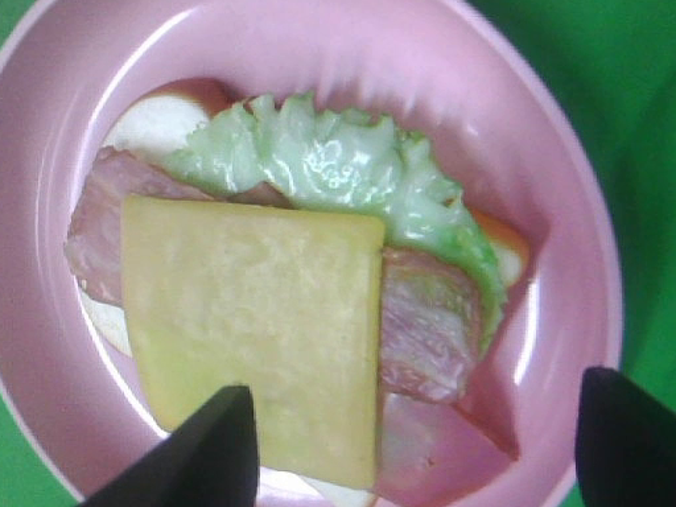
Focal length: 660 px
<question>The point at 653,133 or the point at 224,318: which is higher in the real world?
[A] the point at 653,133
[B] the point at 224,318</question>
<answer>B</answer>
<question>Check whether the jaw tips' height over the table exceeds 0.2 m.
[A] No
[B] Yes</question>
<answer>A</answer>
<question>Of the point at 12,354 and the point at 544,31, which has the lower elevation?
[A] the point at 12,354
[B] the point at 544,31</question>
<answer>B</answer>
